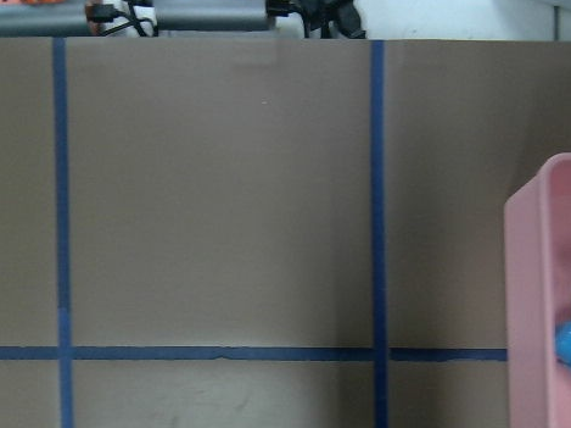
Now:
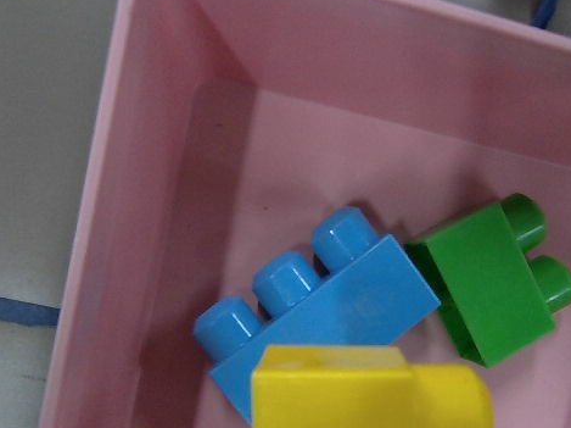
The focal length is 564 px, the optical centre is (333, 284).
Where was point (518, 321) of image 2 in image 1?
out of view
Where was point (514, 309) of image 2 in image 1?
out of view
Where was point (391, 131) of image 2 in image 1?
out of view
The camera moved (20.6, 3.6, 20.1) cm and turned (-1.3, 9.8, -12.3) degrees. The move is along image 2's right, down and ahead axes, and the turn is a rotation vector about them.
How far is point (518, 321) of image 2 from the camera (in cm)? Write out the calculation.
Match in image 1: out of view, so can't triangulate
Depth ≈ 24.9 cm
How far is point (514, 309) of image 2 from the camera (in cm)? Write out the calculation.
Match in image 1: out of view, so can't triangulate
Depth ≈ 24.8 cm
